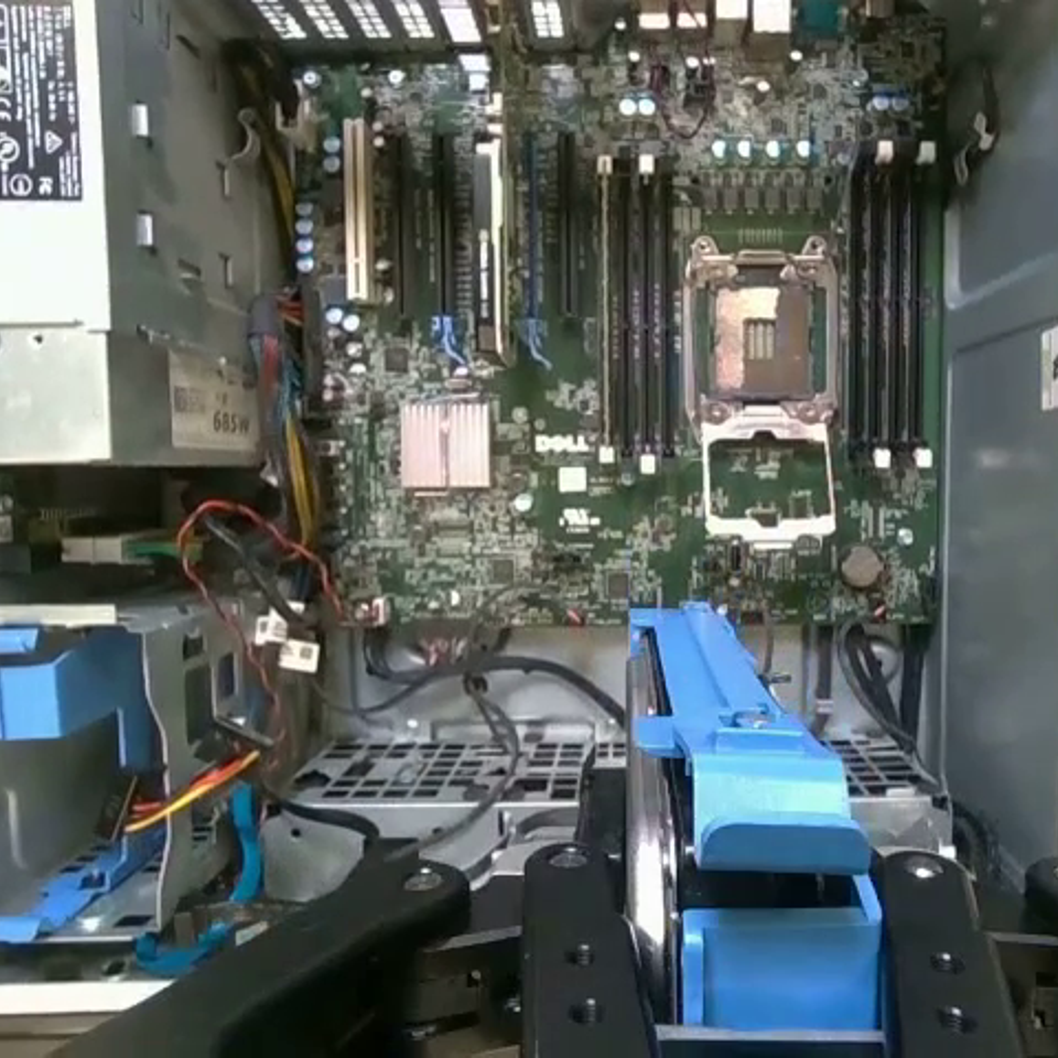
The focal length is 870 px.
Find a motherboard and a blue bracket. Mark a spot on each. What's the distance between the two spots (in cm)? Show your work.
Motherboard: at (622, 281), depth ≈ 42.9 cm
Blue bracket: at (770, 787), depth ≈ 9.5 cm
Offset across the image ≈ 15.5 cm
Depth offset = 42.9 − 9.5 = 33.4 cm
Distance = √(offset across the image² + depth offset²) = √(15.5² + 33.4²) = 36.8 cm
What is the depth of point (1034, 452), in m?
0.339
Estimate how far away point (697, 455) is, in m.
0.438
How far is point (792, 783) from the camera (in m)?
0.096
